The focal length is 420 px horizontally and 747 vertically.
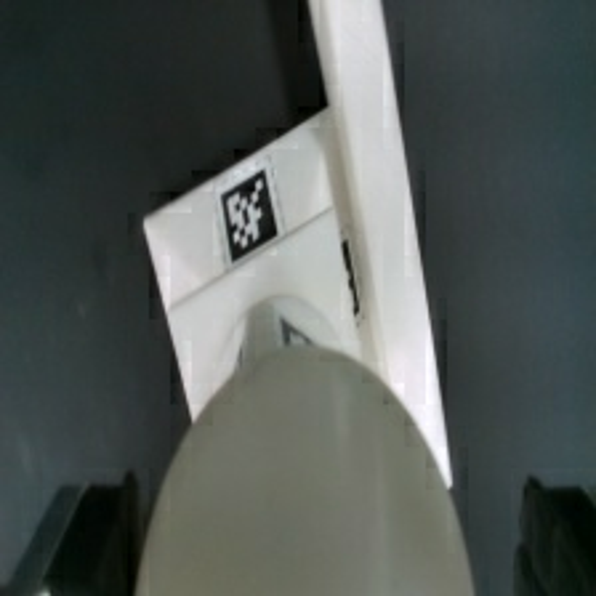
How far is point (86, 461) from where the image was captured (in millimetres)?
197

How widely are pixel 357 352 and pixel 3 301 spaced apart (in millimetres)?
156

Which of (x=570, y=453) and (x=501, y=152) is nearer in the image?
(x=501, y=152)

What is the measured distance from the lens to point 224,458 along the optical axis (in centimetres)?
7.1

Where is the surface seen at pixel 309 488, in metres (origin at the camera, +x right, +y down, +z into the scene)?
(0.001, 0.018, 0.068)

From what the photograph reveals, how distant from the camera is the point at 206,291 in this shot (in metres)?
0.132

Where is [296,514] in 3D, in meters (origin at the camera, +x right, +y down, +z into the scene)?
(-0.001, 0.020, 0.067)

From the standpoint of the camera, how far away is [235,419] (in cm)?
7.2

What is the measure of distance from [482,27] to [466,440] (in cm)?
11.5

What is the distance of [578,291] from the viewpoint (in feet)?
0.714

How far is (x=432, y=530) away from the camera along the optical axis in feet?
0.226

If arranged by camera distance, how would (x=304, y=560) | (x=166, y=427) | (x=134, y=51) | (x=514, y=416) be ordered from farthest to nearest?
(x=514, y=416)
(x=166, y=427)
(x=134, y=51)
(x=304, y=560)

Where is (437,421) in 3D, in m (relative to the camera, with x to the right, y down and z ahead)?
(0.059, 0.032, 0.183)

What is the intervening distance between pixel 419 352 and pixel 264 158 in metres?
0.081

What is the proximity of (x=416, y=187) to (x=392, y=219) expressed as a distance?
3.8 cm

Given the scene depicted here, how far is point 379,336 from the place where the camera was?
0.180 m

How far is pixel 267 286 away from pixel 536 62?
15.2 centimetres

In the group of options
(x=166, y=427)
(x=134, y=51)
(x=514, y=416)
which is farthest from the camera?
(x=514, y=416)

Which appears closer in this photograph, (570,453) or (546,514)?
(546,514)

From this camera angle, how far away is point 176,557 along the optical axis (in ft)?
0.222

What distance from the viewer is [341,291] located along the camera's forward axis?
0.137m

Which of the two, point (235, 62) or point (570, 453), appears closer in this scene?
point (235, 62)

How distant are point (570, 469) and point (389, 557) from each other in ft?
0.697
